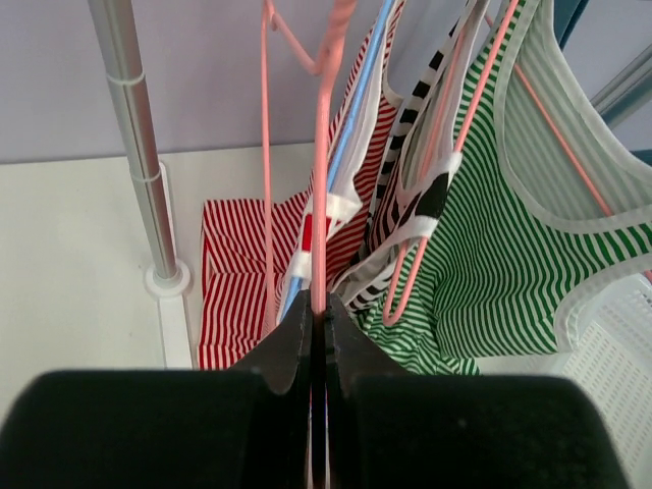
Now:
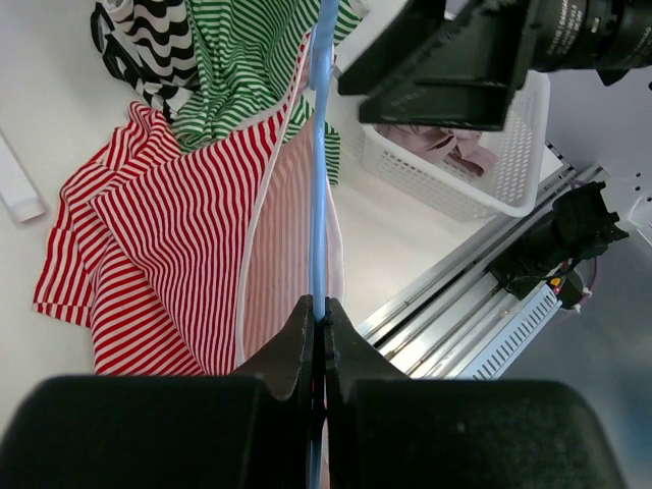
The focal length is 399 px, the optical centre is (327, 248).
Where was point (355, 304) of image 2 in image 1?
out of view
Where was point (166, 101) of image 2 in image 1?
hidden
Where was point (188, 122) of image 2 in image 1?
hidden
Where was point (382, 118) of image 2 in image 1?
moved
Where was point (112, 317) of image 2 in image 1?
out of view
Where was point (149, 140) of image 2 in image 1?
hidden
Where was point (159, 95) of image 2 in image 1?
hidden
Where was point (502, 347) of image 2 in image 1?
out of view
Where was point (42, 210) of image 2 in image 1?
hidden
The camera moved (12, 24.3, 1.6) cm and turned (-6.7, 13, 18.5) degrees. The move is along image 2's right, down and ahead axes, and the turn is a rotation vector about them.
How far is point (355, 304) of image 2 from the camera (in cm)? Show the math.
Match in image 1: out of view, so can't triangulate
Estimated depth: about 51.1 cm
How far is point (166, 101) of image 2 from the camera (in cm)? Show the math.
Match in image 1: hidden, so can't triangulate
Estimated depth: about 51.4 cm
